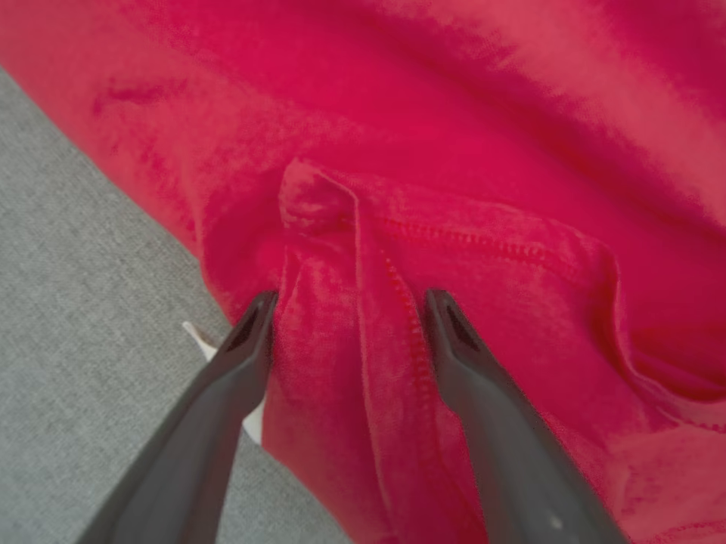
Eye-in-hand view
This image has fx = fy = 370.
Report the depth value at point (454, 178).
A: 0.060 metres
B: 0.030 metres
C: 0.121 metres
C

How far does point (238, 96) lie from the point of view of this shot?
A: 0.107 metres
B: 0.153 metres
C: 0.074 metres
A

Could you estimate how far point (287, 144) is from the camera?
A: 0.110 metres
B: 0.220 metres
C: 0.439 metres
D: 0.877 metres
A

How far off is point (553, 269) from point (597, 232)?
0.017 metres

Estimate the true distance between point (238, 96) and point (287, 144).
0.020 metres

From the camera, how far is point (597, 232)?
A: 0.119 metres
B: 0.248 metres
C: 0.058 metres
A

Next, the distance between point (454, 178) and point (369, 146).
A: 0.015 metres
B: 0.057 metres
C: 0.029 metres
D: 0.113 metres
C

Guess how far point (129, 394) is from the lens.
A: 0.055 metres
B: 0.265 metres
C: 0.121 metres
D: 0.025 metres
C

